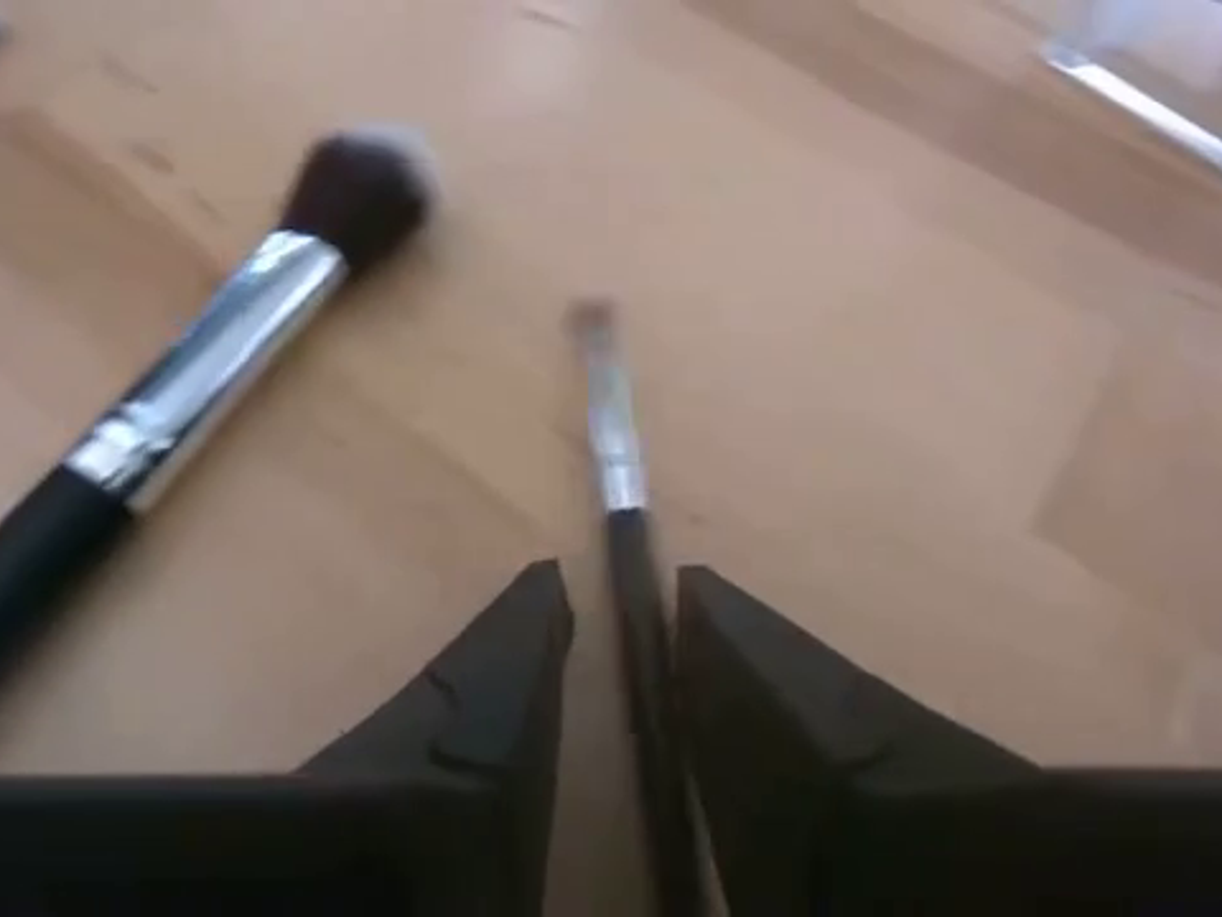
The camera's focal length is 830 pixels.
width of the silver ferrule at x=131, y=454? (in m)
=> 0.010 metres.
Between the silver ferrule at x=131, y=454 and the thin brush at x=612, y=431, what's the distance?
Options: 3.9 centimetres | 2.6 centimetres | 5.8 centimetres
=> 5.8 centimetres
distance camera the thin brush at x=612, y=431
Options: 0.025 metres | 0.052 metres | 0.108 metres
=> 0.108 metres
